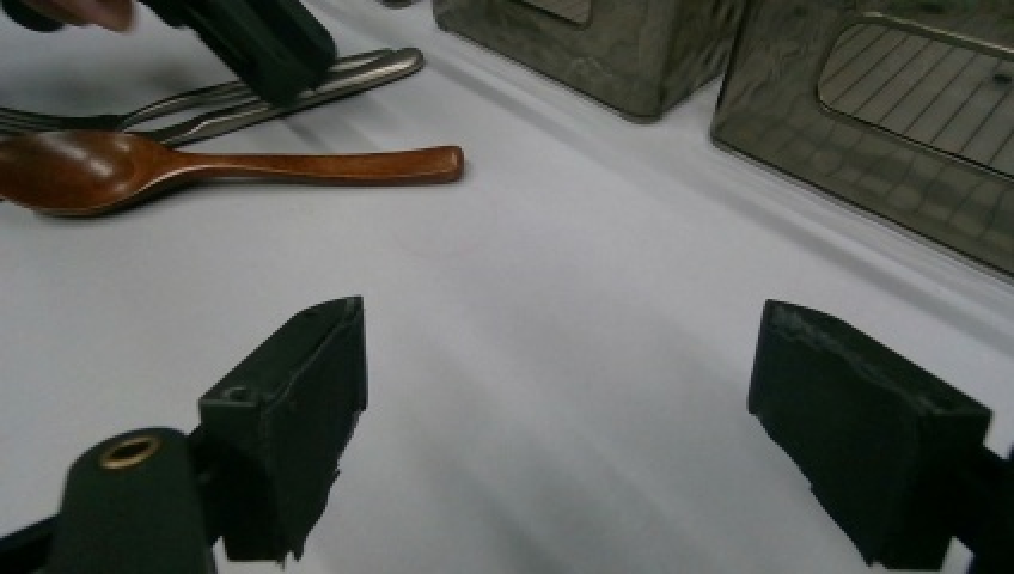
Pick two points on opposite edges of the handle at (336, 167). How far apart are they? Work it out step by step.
Actual size ≈ 11.2 cm
Endpoints: (175, 172), (462, 164)
Apparent size = √((462 − 175)² + (172 − 164)²) = 287 px
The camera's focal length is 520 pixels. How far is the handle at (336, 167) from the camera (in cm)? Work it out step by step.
Distance = focal length × actual size / apparent size = 520 × 11.2 / 287 = 20.3 cm
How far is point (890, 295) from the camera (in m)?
0.161
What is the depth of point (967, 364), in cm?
14.5
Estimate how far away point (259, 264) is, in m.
0.182
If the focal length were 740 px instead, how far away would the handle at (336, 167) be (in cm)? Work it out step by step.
Distance = focal length × actual size / apparent size = 740 × 11.2 / 287 = 28.9 cm
